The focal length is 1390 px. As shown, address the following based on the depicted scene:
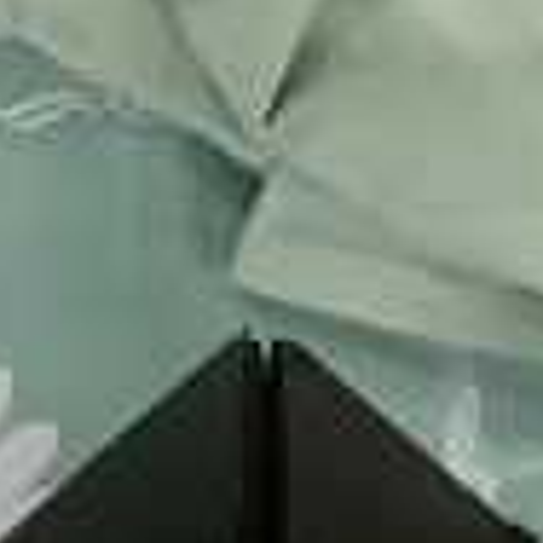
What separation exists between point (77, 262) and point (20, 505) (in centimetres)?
6.5

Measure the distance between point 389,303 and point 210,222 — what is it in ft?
0.207

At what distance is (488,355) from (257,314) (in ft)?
0.265

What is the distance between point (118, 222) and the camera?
383 mm

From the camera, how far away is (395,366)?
0.420 meters

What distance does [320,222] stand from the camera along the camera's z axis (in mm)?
411

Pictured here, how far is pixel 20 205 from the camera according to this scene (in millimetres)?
371

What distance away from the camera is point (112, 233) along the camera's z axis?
382mm

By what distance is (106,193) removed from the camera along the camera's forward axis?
0.382 metres

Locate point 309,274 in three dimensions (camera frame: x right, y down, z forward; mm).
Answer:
(11, 1, 408)

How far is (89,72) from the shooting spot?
38.1 centimetres

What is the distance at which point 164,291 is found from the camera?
0.388m

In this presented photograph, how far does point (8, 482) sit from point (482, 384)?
0.151 metres

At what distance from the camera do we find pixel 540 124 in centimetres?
44.8

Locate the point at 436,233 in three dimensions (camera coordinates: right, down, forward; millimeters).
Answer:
(51, -12, 429)

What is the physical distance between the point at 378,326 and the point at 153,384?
7.4cm

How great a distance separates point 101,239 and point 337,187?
76mm

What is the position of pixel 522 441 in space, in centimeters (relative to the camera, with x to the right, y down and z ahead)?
(7.9, 5.4, 44.0)
